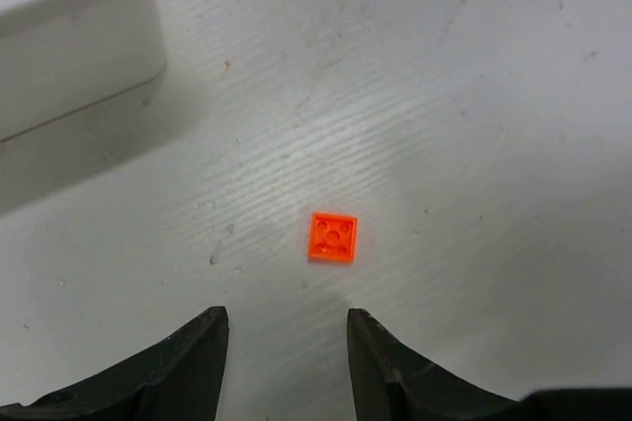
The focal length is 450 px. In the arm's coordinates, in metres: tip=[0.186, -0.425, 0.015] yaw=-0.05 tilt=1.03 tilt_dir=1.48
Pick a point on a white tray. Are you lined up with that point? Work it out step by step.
White tray: pixel (59, 59)
Where the gripper would land if lowered vertically: (292, 318)
Error right in the image ≈ -0.067 m
Error up in the image ≈ 0.072 m
Image right, in the arm's axes = (cos(yaw), sin(yaw)) = (cos(-0.05), sin(-0.05)) = (0.999, -0.050)
Image up, in the arm's axes = (-sin(yaw), cos(yaw)) = (0.050, 0.999)
Move = error right · image right + error up · image up = -0.067 · (0.999, -0.050) + 0.072 · (0.050, 0.999) = (-0.063, 0.075) m
Target = tip + move = (0.186, -0.425) + (-0.063, 0.075) = (0.123, -0.350) m
Length of the move = √((-0.063)² + 0.075²) = 0.098 m
Lined up (within 0.02 m)? 0.098 ≥ 0.02, so no
